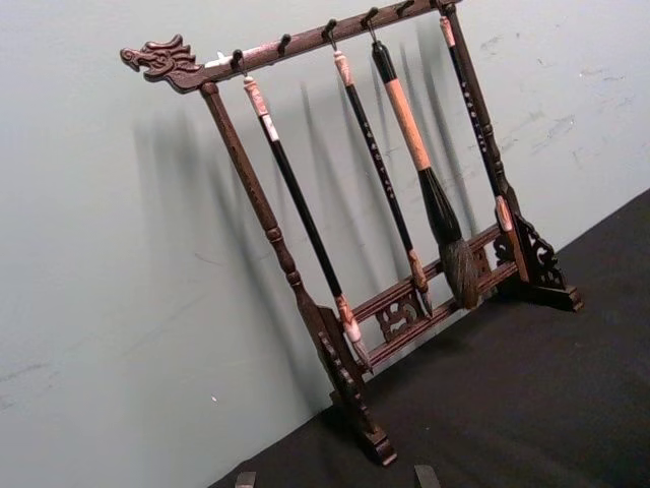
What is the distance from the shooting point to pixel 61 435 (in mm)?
415

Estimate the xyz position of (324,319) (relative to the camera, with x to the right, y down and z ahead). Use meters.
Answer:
(-0.002, 0.076, 0.375)

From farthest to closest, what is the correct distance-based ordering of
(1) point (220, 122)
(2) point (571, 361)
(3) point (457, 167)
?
(3) point (457, 167), (2) point (571, 361), (1) point (220, 122)

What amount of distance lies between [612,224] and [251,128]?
1.759 ft

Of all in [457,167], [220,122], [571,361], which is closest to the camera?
[220,122]

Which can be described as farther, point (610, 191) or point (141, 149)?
point (610, 191)

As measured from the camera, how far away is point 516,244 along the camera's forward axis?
48.5cm

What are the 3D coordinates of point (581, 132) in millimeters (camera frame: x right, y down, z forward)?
(395, -163, 615)

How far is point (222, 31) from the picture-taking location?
450mm

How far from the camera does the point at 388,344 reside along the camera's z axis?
40.9cm

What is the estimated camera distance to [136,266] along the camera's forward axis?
0.431 m

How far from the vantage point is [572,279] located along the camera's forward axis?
1.701 ft

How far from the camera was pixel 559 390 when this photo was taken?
0.396 metres

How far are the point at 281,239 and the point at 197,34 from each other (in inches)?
10.36

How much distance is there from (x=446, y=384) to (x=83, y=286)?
40.6 cm

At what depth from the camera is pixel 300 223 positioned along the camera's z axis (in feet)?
1.566

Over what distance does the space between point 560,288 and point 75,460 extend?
578 mm

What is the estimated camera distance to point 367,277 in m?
0.510

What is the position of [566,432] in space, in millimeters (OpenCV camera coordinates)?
(218, 177, 360)

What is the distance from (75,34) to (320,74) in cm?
26.1

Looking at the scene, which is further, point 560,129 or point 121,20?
point 560,129

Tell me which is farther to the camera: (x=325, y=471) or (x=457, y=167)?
(x=457, y=167)

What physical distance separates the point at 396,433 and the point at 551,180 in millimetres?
436
